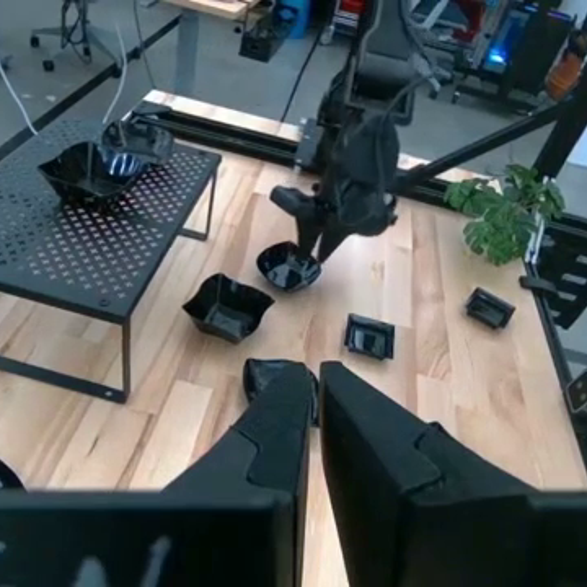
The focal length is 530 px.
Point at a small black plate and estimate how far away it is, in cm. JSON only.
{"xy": [367, 333], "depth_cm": 67.1}
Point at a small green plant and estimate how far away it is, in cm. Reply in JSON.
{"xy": [509, 209], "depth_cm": 81.3}
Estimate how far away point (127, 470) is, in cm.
48.5
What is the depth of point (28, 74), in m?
2.87
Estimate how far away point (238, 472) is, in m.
0.06
